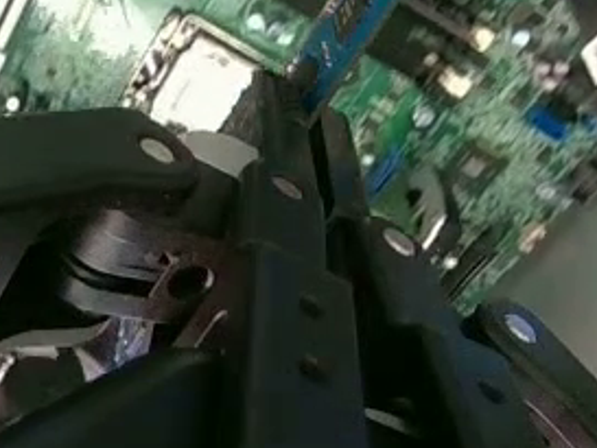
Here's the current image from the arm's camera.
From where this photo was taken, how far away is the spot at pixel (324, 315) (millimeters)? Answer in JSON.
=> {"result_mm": 96}
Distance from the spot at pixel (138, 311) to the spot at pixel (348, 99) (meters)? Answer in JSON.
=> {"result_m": 0.265}
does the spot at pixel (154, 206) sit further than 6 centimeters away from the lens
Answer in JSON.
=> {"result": true}
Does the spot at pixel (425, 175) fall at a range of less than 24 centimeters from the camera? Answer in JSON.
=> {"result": false}
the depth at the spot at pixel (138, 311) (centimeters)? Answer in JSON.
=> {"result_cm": 11.3}
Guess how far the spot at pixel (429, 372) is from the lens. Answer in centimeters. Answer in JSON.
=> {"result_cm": 10.0}
